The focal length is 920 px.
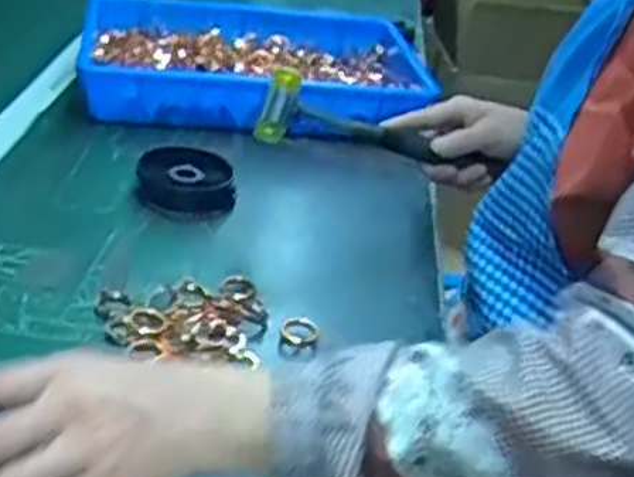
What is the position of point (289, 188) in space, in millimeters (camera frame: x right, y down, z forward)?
(-26, -47, 870)

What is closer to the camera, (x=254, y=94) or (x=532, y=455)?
(x=532, y=455)

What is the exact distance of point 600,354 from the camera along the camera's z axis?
1.379 ft

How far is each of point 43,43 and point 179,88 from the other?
0.312 meters

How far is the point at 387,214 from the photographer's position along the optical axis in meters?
0.820

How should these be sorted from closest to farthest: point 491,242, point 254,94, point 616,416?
point 616,416 → point 491,242 → point 254,94

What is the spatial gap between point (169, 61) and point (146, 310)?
1.454 ft

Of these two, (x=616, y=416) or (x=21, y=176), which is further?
(x=21, y=176)

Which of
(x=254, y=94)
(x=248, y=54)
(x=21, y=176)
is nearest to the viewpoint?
(x=21, y=176)

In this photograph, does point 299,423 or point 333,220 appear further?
point 333,220

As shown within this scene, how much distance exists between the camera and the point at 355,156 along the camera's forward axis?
0.848m

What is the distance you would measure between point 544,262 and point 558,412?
245 millimetres

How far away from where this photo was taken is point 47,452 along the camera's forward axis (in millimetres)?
417

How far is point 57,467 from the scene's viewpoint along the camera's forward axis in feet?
1.363

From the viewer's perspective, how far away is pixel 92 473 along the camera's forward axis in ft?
1.357

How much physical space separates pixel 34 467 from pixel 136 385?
61 mm

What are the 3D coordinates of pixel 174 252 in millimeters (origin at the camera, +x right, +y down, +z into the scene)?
(-110, 11, 700)

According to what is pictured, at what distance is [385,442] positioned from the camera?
41.8 cm

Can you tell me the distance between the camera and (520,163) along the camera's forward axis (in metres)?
0.672

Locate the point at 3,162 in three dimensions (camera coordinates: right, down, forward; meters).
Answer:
(-0.278, -0.068, 0.795)

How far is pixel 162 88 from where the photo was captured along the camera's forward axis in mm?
872

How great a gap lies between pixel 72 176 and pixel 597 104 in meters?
0.452

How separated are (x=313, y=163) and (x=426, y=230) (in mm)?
138
